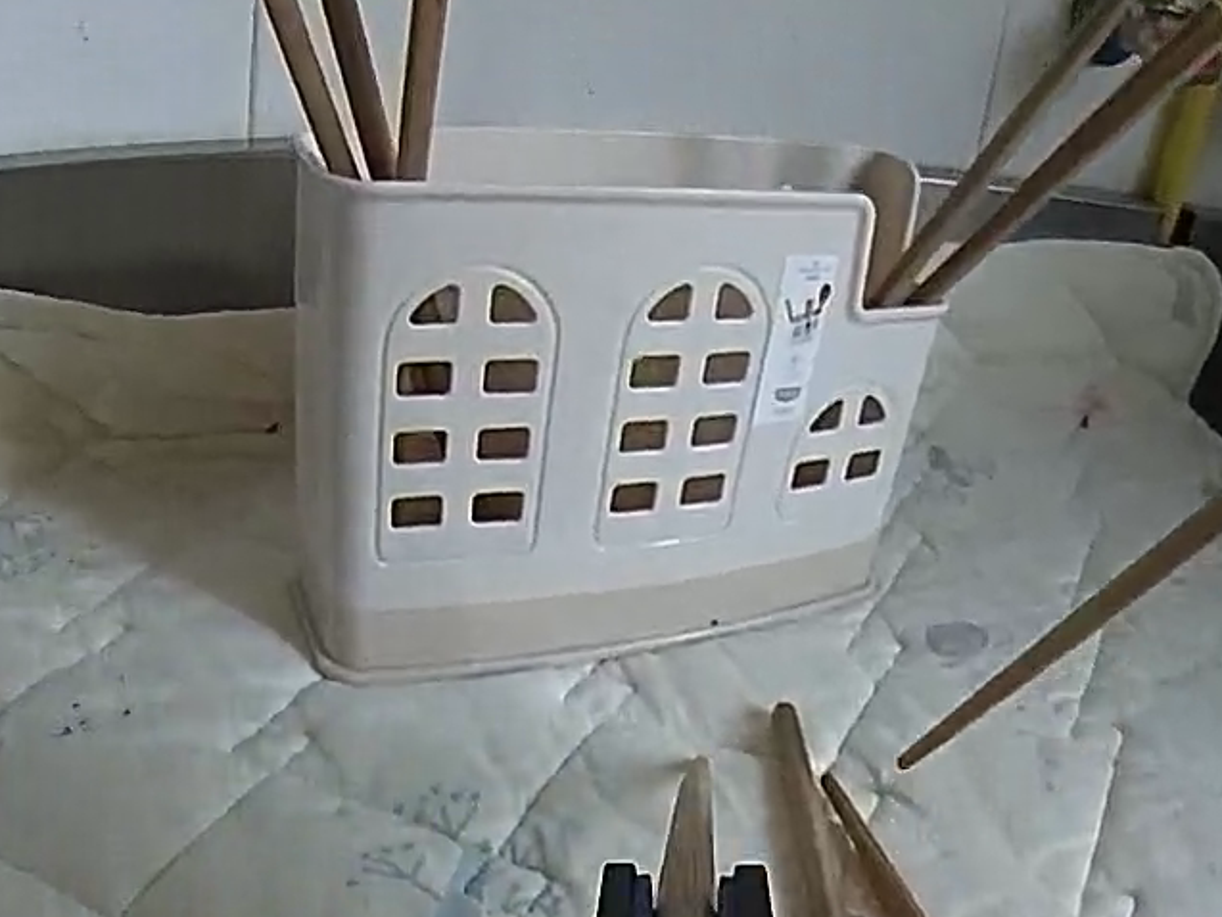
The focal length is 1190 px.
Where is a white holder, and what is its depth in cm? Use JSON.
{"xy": [599, 386], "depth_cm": 30.6}
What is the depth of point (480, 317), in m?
0.28
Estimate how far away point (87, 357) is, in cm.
37.8
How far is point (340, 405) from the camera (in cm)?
28.4
